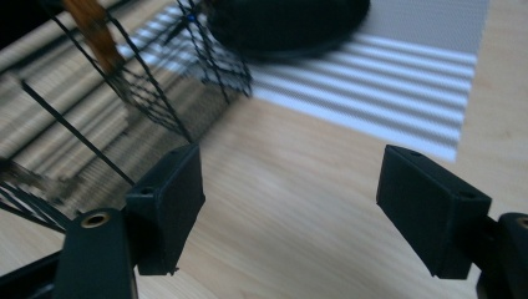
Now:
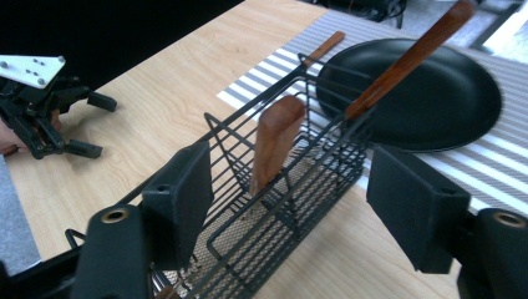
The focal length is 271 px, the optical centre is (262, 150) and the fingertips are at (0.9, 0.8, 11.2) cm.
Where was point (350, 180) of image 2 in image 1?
[238, 90]
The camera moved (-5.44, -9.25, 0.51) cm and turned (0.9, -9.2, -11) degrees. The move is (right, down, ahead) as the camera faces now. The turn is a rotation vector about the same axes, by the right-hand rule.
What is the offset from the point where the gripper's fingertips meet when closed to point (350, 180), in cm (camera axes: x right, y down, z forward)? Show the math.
In image 1: (238, 90)
Lens distortion: small
Corrected for the turn = (238, 90) rotated by (-0.9, 9.2, 11) degrees = (293, 95)
Parallax in y = 95 - 180 = -85 px
Pixels from centre = 95 - 150 = -55 px
Depth = (focal length * move down - pixels from centre * move ahead) / parallax = (271 * (-9.25) - (-55) * 0.51) / (-85) = (-2506.75 - (-28.05)) / (-85) = -2478.7 / (-85) = 29.2 cm
Right of the camera = (x - centre x) * depth / focal length = (350 - 262) * 29.2 / 271 = 9.5 cm
Down from the camera = (y - centre y) * depth / focal length = (180 - 150) * 29.2 / 271 = 3.2 cm
Offset = (right, down, depth) - fingertips = (9.5, 3.2, 29.2) - (0.9, 0.8, 11.2) = (8.6, 2.4, 18.0) cm
Between the fingers? no
